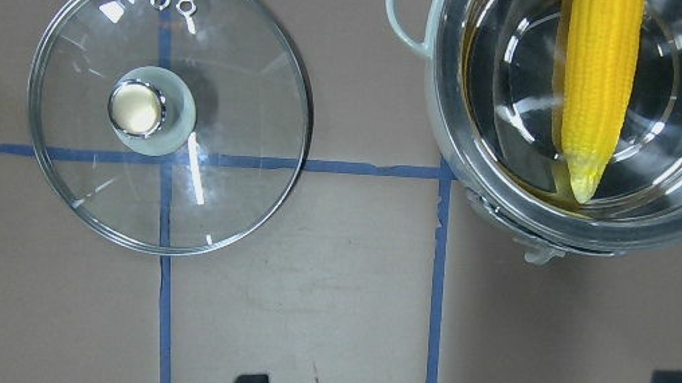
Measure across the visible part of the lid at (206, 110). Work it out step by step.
True span ≈ 23.8 cm
Endpoints: (30, 110), (310, 110)
Span in the image = 310 - 30 = 280 px
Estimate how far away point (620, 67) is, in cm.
41.8
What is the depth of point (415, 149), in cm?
52.6
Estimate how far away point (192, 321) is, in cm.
55.4
